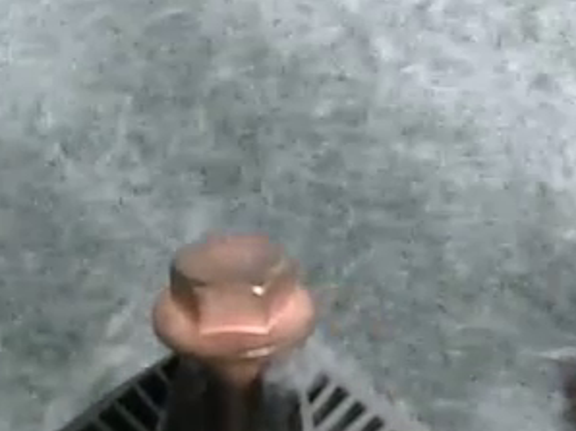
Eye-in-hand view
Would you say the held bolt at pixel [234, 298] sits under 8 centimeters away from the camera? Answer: Nope.
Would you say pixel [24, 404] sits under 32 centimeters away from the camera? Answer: Yep.
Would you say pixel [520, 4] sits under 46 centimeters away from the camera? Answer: Yep.
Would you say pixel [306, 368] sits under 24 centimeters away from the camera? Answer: Yep.
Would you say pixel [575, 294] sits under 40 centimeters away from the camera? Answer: Yep.
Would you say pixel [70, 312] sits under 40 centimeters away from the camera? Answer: Yep.
